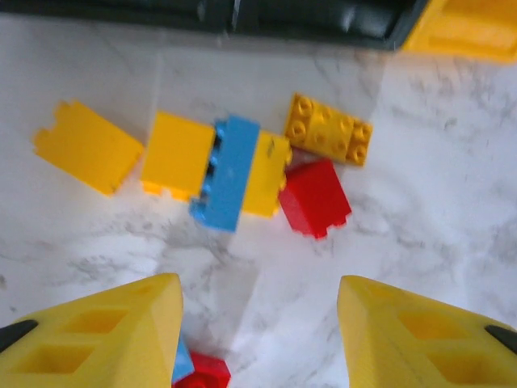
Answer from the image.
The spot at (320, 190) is 0.032 metres above the table.
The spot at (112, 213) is 0.000 metres above the table.
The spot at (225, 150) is 0.031 metres above the table.
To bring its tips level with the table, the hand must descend 0.112 metres.
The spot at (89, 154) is 0.031 metres above the table.
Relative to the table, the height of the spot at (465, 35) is 0.039 metres.
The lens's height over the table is 0.201 metres.
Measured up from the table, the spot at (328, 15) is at 0.039 metres.
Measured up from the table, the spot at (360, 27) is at 0.036 metres.
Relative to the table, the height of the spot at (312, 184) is 0.032 metres.
